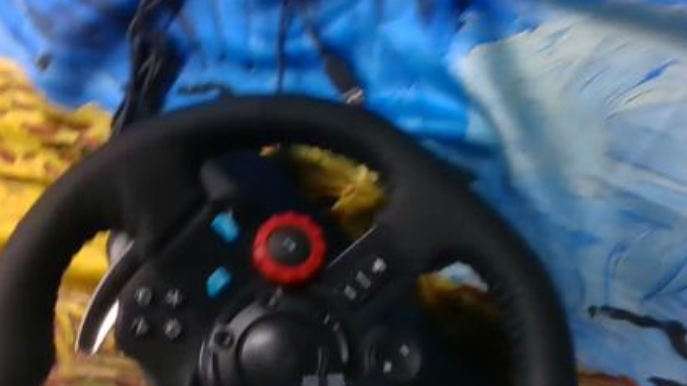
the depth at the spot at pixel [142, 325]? 34.0 cm.
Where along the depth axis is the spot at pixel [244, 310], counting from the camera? 35.0 cm.
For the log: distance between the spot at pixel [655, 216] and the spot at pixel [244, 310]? 23.3 cm.
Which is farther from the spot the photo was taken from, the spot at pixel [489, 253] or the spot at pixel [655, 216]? The spot at pixel [655, 216].
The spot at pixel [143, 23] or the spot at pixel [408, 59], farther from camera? The spot at pixel [143, 23].
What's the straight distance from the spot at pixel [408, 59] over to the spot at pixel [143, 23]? 20.5 cm.
